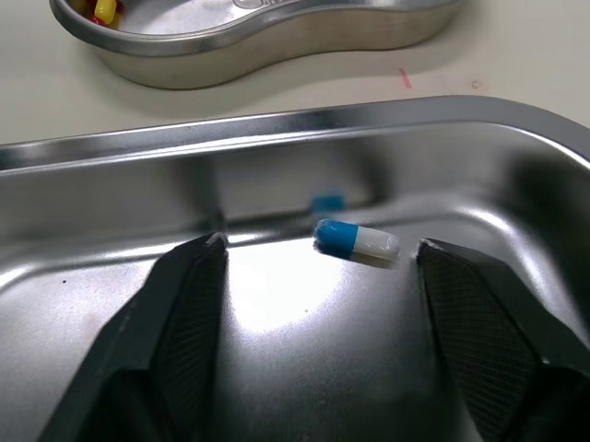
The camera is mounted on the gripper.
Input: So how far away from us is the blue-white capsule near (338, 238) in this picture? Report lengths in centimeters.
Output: Roughly 10.2 cm from the viewpoint.
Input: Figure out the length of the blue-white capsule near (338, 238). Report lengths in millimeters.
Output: It measures roughly 25 mm.
